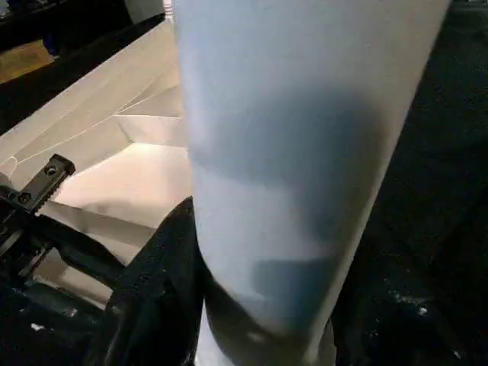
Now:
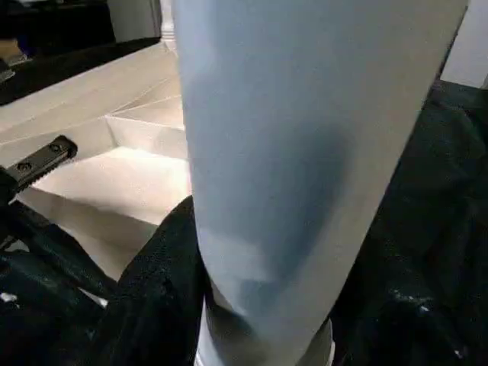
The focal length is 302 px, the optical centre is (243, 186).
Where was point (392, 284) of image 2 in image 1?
on the gripper
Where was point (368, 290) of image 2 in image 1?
on the gripper
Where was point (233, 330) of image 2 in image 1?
on the gripper
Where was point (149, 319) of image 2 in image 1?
on the gripper
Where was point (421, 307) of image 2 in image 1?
on the gripper
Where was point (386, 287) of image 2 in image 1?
on the gripper
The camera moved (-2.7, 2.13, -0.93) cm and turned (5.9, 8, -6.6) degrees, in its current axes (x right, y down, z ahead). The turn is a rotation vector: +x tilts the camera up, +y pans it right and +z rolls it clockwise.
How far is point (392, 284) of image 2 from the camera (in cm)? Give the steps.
Same point in image 1: it moves with the camera, so can't triangulate
Estimated depth ~ 6.2 cm
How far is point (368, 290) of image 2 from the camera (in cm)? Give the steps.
Same point in image 1: it moves with the camera, so can't triangulate
Estimated depth ~ 6.5 cm
